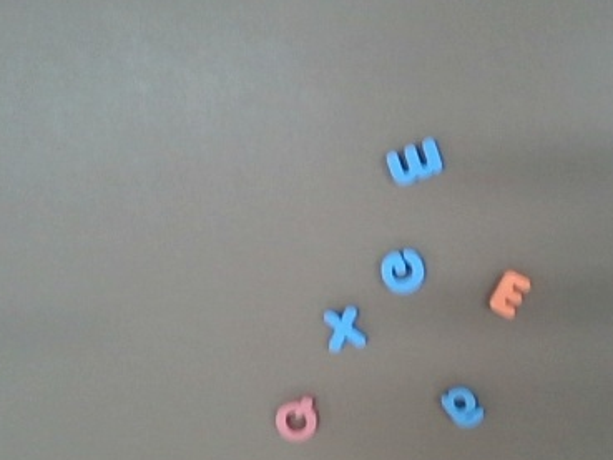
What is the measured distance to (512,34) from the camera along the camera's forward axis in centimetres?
45.6

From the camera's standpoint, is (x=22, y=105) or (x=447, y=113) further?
(x=22, y=105)

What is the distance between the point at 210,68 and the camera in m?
0.485

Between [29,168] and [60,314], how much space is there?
4.49 inches

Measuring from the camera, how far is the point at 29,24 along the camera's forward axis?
19.52 inches

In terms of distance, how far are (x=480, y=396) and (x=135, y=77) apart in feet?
1.168

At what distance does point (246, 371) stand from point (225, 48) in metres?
0.244

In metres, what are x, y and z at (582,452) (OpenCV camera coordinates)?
(0.227, 0.183, 0.494)

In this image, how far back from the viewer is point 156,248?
1.673ft

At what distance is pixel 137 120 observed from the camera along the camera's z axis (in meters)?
0.497

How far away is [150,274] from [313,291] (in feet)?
0.416

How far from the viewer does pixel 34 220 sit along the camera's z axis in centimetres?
51.8

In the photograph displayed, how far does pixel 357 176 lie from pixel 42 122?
0.235 meters

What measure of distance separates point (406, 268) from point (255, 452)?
0.201m

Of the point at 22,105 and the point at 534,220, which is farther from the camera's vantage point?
the point at 22,105

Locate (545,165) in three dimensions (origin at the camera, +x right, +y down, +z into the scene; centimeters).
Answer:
(17.6, -4.8, 46.6)

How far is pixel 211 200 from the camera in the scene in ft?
1.638

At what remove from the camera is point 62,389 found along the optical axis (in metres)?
0.538

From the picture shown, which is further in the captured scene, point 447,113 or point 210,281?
point 210,281

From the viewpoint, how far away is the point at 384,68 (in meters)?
0.470

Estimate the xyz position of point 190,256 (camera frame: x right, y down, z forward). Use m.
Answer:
(-0.088, 0.022, 0.508)
